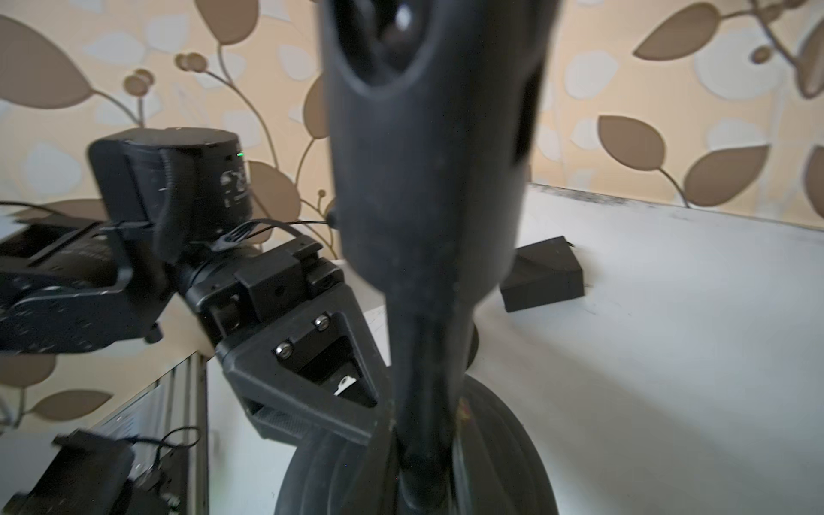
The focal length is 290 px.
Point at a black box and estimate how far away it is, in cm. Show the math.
Location: (545, 280)
Opposite edges: (532, 244), (547, 303)
Span in pixels = sqrt((547 - 532)^2 + (303 - 244)^2) = 61 px
Physical span ≈ 7.8 cm
Depth = focal length * physical span / span in pixels = 290 * 7.8 / 61 = 37.1 cm
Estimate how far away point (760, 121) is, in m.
0.332
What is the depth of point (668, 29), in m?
0.346
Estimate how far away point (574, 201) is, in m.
0.517
